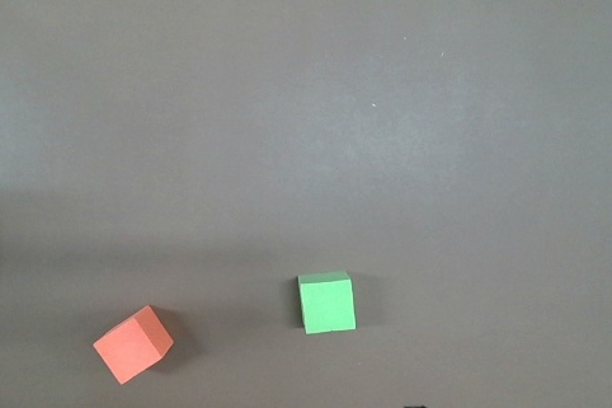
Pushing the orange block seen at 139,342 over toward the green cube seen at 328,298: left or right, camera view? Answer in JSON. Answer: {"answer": "right"}
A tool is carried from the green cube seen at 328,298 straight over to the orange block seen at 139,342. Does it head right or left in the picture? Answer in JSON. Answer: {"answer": "left"}
